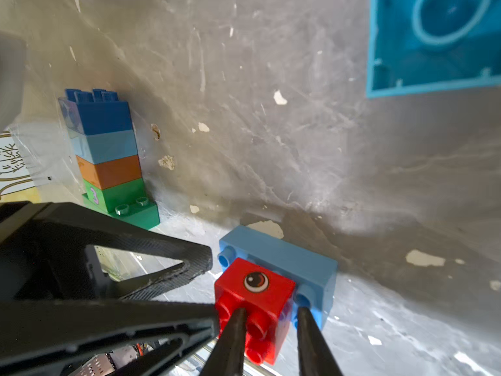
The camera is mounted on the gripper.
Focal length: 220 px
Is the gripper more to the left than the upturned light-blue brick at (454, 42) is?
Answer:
yes
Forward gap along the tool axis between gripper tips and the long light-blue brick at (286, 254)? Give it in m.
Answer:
0.025 m
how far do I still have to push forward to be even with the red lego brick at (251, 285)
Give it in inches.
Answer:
0.2 in
